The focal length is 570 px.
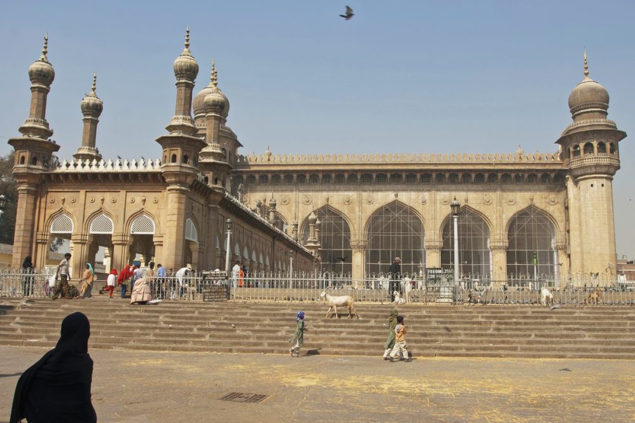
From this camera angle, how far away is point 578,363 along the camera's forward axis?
9371 millimetres

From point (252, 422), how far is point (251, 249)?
20391 mm

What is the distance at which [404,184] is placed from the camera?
40.2 m

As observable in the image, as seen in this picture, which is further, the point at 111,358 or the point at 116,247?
the point at 116,247

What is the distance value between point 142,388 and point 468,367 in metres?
4.73

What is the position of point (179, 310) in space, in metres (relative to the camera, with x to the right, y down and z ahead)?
(-2.92, 2.09, 12.08)

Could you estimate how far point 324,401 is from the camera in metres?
5.85

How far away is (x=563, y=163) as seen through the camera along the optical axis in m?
38.7

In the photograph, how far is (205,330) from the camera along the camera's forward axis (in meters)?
11.1

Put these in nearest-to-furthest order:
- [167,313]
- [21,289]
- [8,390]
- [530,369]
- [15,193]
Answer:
[8,390], [530,369], [167,313], [21,289], [15,193]

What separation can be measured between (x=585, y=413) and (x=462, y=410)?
1.14 m

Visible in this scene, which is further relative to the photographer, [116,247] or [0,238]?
[0,238]

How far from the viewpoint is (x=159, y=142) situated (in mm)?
15670

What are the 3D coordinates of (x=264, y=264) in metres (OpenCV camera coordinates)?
(-2.57, 2.55, 27.66)

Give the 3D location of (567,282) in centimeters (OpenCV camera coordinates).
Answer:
(689, 197, 1577)

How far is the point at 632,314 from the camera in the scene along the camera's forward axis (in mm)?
12328

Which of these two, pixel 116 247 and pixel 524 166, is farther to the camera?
pixel 524 166

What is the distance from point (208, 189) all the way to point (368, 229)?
78.6 feet

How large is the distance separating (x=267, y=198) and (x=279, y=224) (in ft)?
11.1

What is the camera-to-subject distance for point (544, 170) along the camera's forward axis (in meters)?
38.8

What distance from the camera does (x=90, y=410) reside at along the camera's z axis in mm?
3010

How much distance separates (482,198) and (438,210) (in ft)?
10.4

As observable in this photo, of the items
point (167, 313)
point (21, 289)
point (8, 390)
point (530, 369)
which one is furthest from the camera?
point (21, 289)
